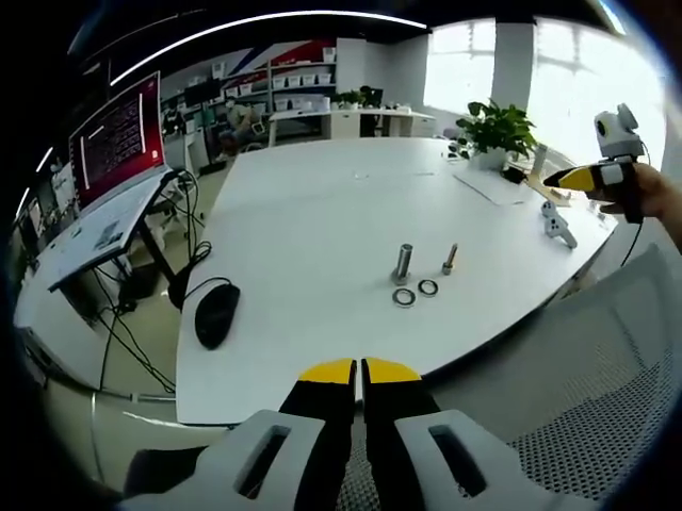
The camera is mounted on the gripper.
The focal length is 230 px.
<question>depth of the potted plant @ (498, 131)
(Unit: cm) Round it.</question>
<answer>73</answer>
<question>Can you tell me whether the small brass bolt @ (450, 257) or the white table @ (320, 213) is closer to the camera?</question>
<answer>small brass bolt</answer>
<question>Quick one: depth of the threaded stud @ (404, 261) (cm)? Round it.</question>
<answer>33</answer>
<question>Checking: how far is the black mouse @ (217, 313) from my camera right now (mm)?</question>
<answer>276</answer>
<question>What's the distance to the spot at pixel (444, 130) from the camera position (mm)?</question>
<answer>2861</answer>
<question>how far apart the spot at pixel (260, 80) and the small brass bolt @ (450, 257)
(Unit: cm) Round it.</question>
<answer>528</answer>
